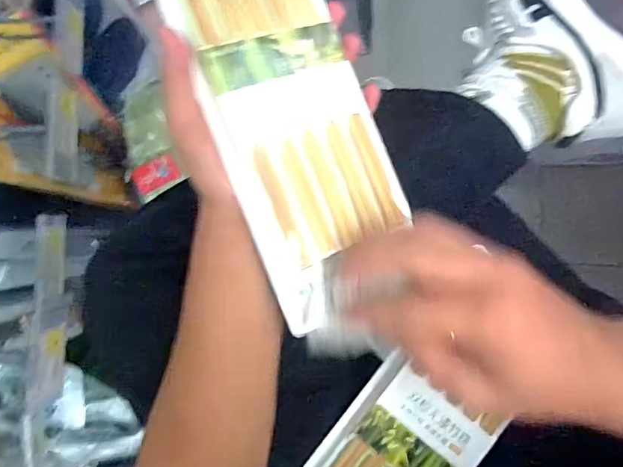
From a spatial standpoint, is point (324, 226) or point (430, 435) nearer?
point (324, 226)

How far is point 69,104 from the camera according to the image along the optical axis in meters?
0.500

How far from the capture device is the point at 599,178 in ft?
3.194

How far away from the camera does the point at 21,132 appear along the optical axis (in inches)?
22.44

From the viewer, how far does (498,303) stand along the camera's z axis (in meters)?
0.217

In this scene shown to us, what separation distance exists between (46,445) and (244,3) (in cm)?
69.8

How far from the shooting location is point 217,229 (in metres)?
0.291

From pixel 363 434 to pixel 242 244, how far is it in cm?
18.6

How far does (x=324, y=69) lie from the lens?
292 mm

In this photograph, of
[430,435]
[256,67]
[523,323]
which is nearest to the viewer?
[523,323]

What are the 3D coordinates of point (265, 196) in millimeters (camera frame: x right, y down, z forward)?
(-29, -24, 279)

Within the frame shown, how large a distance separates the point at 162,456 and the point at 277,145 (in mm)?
211

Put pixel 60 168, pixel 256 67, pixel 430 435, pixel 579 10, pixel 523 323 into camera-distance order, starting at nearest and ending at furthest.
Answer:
pixel 523 323, pixel 256 67, pixel 430 435, pixel 579 10, pixel 60 168

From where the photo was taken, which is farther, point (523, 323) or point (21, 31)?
point (21, 31)

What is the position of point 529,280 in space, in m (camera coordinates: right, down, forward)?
(0.108, 0.023, 0.228)

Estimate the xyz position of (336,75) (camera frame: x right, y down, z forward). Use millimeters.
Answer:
(16, -106, 296)

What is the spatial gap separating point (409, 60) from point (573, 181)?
17.99 inches

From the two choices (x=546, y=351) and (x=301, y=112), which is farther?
(x=301, y=112)

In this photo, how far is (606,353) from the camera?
0.237 metres

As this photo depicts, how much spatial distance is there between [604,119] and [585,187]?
2.283 ft

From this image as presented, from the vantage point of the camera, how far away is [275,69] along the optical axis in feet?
0.914

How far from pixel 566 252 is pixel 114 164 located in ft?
3.209

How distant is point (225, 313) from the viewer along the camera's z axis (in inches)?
11.53
